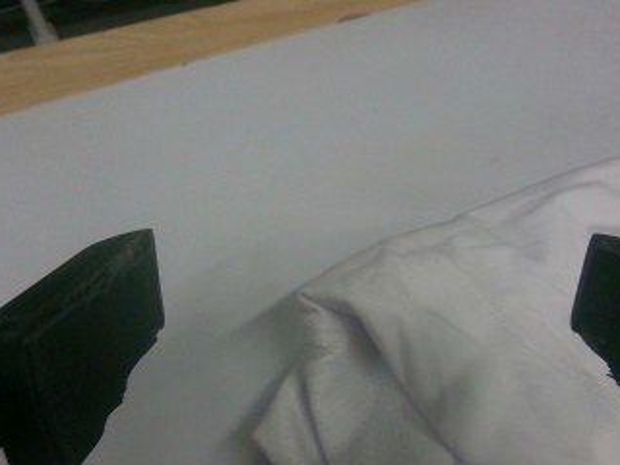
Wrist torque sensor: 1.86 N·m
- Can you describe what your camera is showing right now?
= A crumpled, pale piece of fabric lies on a white surface with a wooden edge, and my two dark gripper fingers show at the left and right.
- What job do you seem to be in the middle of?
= Probably picking up or handling fabric
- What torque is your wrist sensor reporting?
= 1.86 N·m
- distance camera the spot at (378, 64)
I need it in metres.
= 0.254
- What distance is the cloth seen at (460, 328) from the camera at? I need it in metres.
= 0.141
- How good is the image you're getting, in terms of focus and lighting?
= Slightly blurry and rather dim
